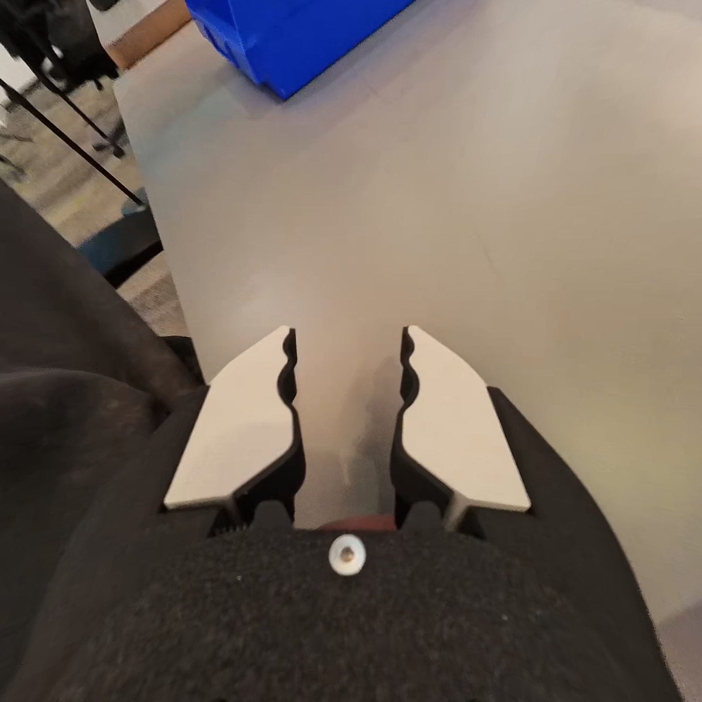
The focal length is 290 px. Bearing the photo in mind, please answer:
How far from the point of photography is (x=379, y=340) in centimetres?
18.7

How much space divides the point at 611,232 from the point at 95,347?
36.3 cm

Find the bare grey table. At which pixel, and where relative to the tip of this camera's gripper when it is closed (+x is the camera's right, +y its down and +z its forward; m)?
[456, 190], offset (0.076, -0.105, 0.067)

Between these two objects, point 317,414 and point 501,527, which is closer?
point 501,527

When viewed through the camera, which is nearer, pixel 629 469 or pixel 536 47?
pixel 629 469

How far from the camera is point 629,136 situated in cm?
18.5

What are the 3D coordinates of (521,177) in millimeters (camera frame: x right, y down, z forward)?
(114, -116, 198)

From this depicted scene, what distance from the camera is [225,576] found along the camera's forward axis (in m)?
0.05

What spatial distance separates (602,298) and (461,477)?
0.503ft

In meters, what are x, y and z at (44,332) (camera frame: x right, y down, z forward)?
(-0.219, -0.013, 0.210)

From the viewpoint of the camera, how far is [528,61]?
232 mm

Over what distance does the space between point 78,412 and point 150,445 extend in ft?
0.61

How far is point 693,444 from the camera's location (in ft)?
0.41

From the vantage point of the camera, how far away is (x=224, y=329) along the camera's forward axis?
0.752 ft

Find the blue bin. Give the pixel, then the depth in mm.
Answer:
(289, 38), 277 mm

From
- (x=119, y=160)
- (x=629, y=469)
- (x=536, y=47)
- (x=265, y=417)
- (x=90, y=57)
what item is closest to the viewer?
(x=265, y=417)

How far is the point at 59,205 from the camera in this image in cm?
203.4

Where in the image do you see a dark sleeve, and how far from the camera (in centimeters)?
(57, 380), 19.4 centimeters

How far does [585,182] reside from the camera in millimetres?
183

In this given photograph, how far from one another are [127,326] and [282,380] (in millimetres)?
241
